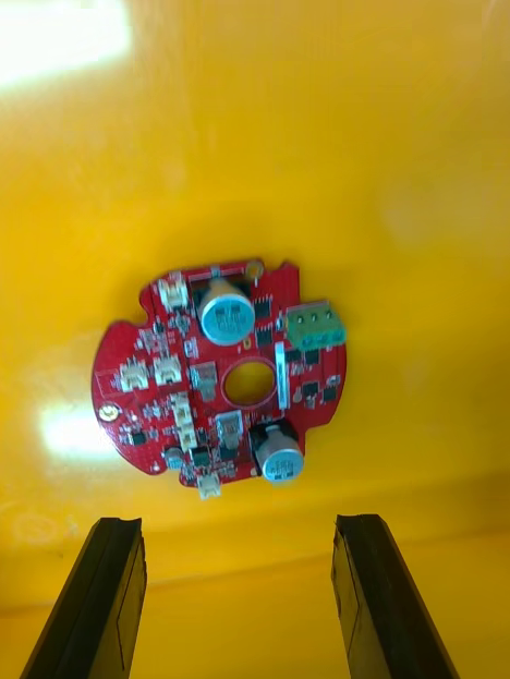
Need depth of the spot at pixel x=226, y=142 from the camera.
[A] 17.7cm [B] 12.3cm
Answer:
[B] 12.3cm
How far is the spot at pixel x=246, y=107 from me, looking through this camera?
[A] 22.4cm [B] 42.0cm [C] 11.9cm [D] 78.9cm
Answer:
[C] 11.9cm
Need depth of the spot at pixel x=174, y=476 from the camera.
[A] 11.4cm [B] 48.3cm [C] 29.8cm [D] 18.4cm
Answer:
[D] 18.4cm
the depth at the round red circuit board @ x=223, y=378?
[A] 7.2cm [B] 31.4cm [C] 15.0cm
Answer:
[C] 15.0cm
